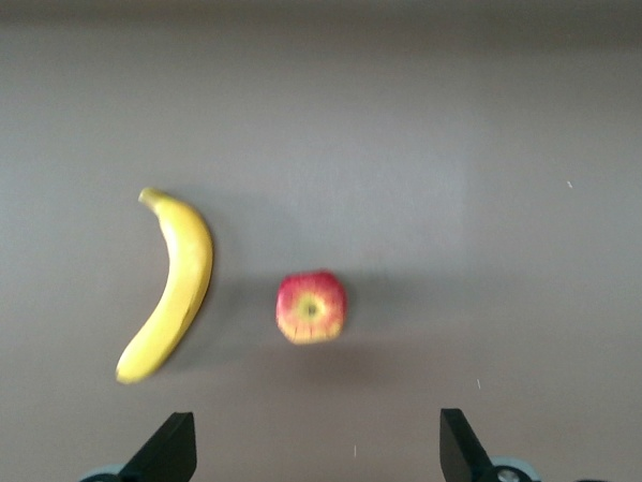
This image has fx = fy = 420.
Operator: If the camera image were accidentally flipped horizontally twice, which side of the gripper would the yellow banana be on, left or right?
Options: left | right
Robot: left
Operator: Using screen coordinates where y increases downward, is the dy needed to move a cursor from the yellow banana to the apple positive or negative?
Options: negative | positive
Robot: positive
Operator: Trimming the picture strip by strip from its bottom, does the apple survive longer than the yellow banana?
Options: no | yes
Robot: no
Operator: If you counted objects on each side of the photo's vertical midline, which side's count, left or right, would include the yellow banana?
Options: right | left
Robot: left
